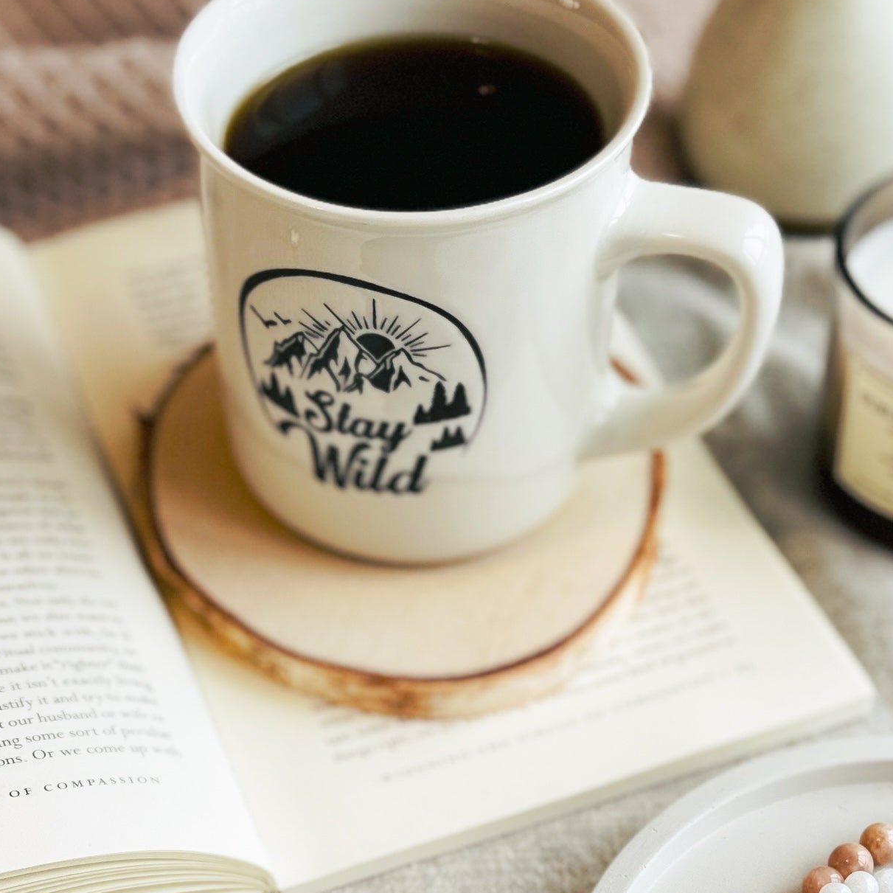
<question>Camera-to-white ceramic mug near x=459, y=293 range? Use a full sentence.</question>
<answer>Relative to the camera, the white ceramic mug near x=459, y=293 sits at a depth of 0.439 m.</answer>
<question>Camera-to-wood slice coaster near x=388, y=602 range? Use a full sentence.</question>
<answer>Relative to the camera, the wood slice coaster near x=388, y=602 sits at a depth of 0.488 m.</answer>
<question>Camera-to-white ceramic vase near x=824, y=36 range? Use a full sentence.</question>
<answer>Relative to the camera, the white ceramic vase near x=824, y=36 sits at a depth of 0.540 m.</answer>
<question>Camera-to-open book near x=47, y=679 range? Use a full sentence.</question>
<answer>Relative to the camera, the open book near x=47, y=679 sits at a depth of 0.462 m.</answer>
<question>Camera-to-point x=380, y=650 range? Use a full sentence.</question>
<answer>Relative to the camera, point x=380, y=650 sits at a depth of 0.480 m.</answer>
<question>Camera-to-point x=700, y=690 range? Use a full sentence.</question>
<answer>Relative to the camera, point x=700, y=690 sits at a depth of 0.484 m.</answer>
